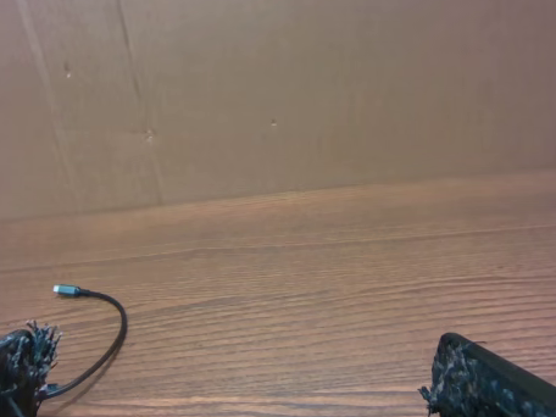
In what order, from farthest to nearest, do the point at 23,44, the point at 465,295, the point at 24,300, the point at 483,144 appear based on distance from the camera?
the point at 483,144 → the point at 23,44 → the point at 24,300 → the point at 465,295

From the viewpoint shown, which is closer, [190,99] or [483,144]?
[190,99]

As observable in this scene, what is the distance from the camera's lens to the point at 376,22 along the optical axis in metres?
0.54

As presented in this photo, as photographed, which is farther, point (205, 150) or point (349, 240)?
point (205, 150)

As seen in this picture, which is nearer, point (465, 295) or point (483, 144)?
point (465, 295)

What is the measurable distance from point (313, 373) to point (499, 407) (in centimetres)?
25.6

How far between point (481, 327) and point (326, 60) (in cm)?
38.4

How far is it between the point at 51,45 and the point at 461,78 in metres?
0.58

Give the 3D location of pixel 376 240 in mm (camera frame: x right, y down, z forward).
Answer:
(115, 38, 480)

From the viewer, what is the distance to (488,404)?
7.9 centimetres

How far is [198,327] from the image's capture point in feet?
1.22

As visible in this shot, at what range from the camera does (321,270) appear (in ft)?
1.44

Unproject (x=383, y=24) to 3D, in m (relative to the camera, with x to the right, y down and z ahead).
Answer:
(0.139, -0.244, 0.537)

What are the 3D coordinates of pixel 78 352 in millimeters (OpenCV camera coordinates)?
(-185, 134, 350)

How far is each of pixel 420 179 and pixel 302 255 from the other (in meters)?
0.26

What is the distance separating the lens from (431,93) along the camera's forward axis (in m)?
0.58

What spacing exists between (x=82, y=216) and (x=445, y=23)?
61.0cm

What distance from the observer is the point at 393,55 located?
554mm

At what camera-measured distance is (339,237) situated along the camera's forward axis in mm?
496

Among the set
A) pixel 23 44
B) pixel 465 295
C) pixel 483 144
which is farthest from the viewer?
pixel 483 144

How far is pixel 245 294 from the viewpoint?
1.343 feet

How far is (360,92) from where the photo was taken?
1.885 ft
